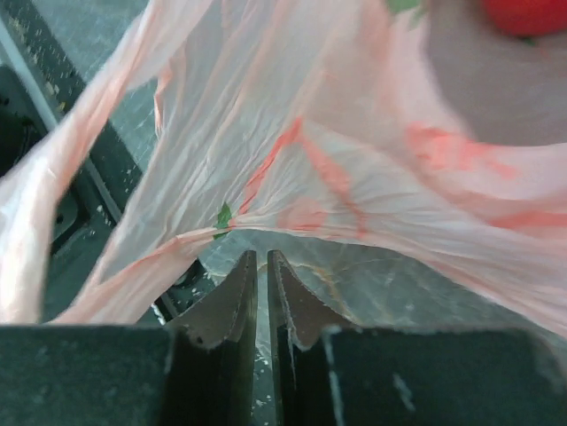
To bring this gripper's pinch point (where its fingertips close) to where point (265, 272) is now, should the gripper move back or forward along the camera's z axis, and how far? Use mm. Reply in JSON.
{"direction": "forward", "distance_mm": 49}

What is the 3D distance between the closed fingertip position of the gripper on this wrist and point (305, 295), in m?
0.054

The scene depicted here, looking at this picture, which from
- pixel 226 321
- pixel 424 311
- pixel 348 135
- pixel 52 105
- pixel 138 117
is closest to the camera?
pixel 226 321

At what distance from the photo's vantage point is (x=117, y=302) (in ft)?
0.534

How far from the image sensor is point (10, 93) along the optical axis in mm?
311

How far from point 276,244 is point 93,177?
0.151 m

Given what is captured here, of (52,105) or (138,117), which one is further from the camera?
(52,105)

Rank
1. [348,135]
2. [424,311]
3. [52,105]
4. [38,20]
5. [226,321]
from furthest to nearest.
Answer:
[38,20] → [52,105] → [348,135] → [424,311] → [226,321]

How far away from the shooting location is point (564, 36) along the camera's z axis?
0.194m

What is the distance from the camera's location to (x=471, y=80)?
0.201 metres

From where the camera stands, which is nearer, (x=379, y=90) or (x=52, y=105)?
(x=379, y=90)

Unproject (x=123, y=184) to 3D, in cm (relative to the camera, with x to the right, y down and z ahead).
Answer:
(-10.9, -2.0, 25.5)

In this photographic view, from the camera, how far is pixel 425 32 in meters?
0.217

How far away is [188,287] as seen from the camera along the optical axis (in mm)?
219

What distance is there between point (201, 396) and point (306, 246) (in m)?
0.157

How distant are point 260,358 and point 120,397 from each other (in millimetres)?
170

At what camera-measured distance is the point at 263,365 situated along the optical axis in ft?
0.615

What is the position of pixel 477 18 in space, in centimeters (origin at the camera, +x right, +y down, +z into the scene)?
(10.5, -10.6, 21.2)

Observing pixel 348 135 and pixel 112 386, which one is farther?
pixel 348 135

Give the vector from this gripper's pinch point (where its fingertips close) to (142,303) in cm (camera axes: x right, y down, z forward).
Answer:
(-5.6, 2.3, 2.0)

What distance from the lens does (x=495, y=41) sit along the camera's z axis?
0.668 ft

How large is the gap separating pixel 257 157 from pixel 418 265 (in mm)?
98

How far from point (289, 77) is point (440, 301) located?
5.41 inches

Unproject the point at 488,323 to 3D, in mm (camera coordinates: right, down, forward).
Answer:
(86, 47, 164)

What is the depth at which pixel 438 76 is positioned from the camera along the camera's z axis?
20.7cm

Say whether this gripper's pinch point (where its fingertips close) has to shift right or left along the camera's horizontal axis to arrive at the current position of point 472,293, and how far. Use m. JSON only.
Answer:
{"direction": "right", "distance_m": 0.090}
